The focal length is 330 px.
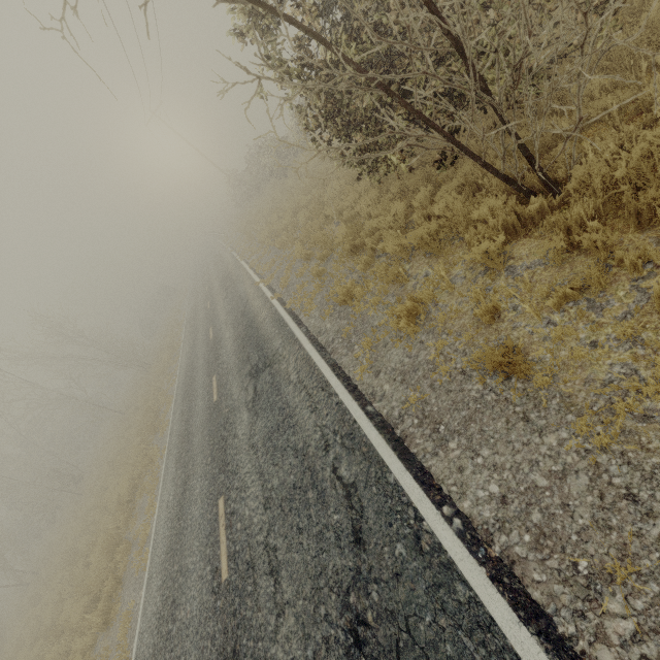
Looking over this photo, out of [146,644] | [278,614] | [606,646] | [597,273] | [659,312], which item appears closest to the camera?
[606,646]

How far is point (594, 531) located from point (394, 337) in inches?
142

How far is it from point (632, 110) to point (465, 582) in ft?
20.6

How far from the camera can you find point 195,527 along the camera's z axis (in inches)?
291

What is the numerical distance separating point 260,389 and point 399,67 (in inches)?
297

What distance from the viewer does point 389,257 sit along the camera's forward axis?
7301mm

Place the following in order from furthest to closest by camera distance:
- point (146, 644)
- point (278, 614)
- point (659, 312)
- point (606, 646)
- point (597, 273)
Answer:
1. point (146, 644)
2. point (278, 614)
3. point (597, 273)
4. point (659, 312)
5. point (606, 646)

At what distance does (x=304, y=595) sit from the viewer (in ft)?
13.7

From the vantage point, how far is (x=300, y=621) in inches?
158

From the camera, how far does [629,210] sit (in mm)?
3570

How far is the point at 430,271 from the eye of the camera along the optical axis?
19.4ft

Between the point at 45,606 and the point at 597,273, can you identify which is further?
the point at 45,606

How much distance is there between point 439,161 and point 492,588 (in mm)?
5987

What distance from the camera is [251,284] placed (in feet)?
51.5

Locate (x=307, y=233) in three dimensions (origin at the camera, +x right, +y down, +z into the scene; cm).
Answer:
(-82, -357, 1223)

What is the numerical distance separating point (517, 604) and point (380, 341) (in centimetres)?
396

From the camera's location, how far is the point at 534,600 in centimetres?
266

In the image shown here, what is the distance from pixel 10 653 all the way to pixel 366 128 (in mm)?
26326

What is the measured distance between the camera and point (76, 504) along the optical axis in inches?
890

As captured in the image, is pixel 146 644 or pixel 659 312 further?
pixel 146 644

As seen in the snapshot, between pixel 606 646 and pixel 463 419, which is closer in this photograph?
pixel 606 646

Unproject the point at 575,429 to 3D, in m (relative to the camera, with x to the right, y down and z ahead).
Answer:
(2.29, 0.93, 3.07)
